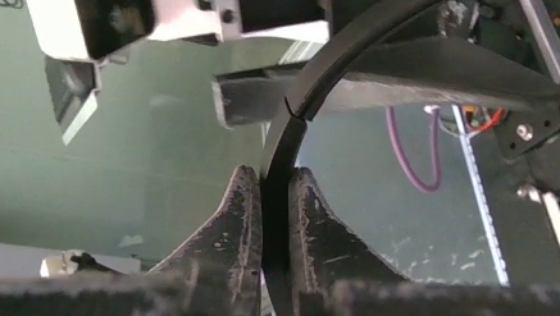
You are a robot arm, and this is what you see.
Input: How far from the camera would you say pixel column 212, row 195 is? Use meters. Digits only.
Output: 2.0
Input: Please report the distance between the lens and pixel column 541, row 147. Use meters. Digits only.
Output: 0.5
Input: Estimate how far from the lens pixel column 378, row 252 is. Use meters. Digits only.
Output: 0.7
Input: What is the distance between the camera and pixel column 356, row 196? Use meters. Digits only.
Output: 0.7
Input: Find the real distance, not the image one, between pixel column 378, row 252 and pixel column 356, row 196. Use meters. Digits only.
Output: 0.1
Input: distance from camera to pixel column 1, row 146? Use meters. Digits only.
Output: 1.7
Input: Pixel column 541, row 147 from pixel column 154, row 119, distance? Use meters. Digits only.
Output: 1.4
Input: I want to know how far pixel column 54, row 151 is from the camera. Use meters. Digits only.
Output: 1.7
